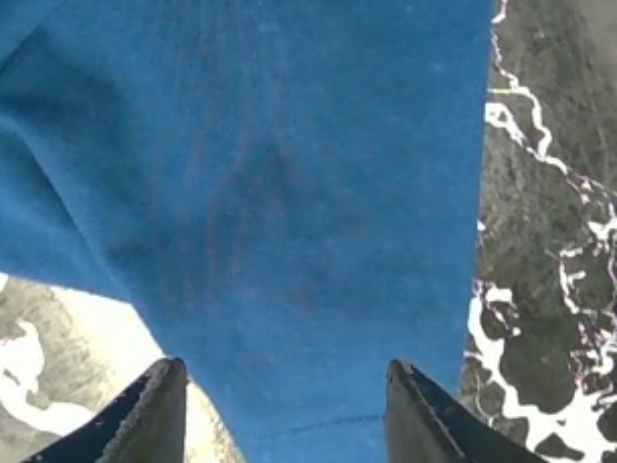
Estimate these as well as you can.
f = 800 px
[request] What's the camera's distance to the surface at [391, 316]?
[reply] 24.4 centimetres.
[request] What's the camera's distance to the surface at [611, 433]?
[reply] 26.4 centimetres.
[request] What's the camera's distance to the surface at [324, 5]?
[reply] 21.9 centimetres.
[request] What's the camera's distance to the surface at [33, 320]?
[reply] 24.8 centimetres.
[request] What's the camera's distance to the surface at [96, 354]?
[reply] 25.2 centimetres.
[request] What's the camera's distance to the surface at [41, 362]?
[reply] 25.2 centimetres.
